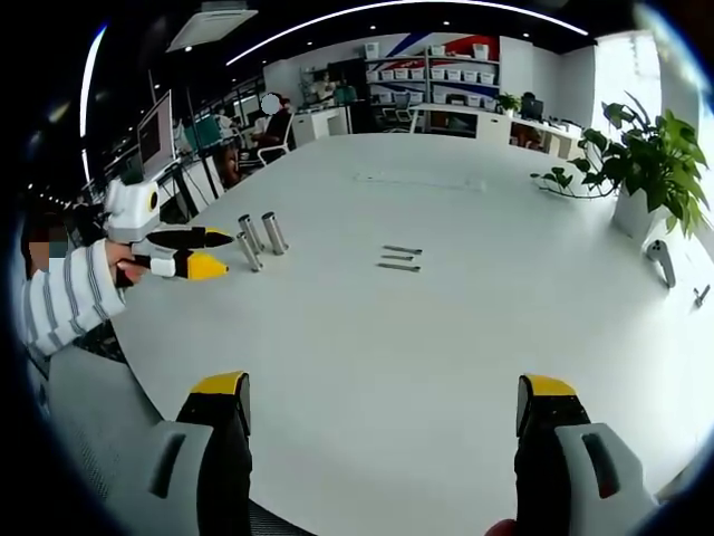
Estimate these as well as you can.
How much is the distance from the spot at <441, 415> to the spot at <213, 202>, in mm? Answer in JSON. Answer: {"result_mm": 768}
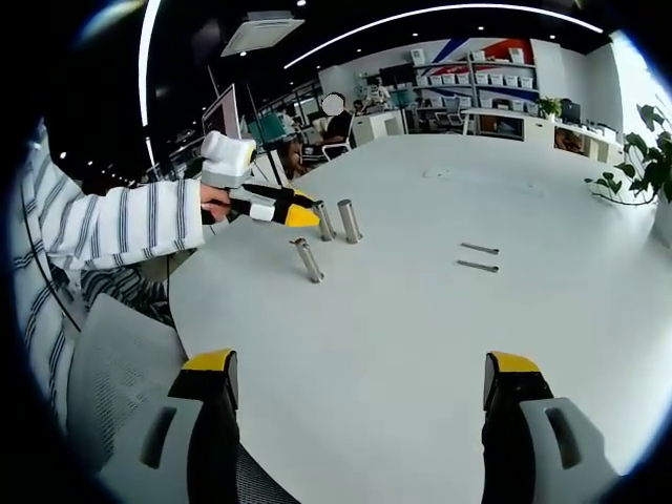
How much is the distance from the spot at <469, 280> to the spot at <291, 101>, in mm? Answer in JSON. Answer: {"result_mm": 6305}
